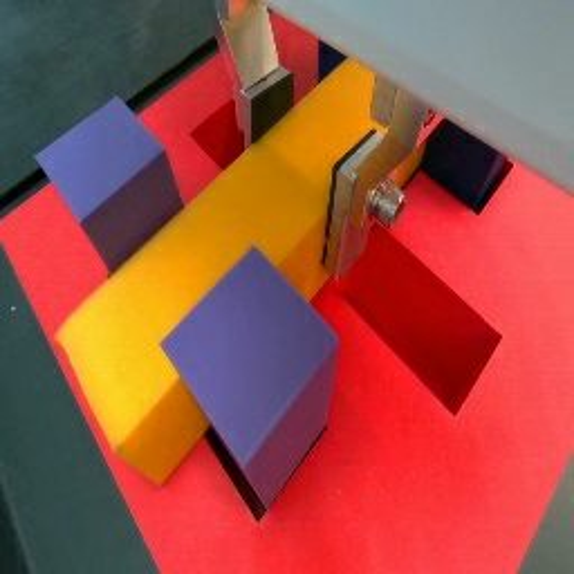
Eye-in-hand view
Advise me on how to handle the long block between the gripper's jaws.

Grip it firmly across its narrow width and lift it straight up so it clears the posts on either side.

Is it the purple post at [113, 173] or point [371, 315] that's closer to the camera?

the purple post at [113, 173]

If I'm looking through this camera, how far away is point [267, 173] (mm)? Roughly is fine.

129 millimetres

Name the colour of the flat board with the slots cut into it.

Bright red

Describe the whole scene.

A metal gripper has its two jaws on either side of a long yellow-orange block. The block lies across a red board with rectangular cut-outs, between purple and dark blue blocks that stand up from it. A dark grey surface is visible around the board.

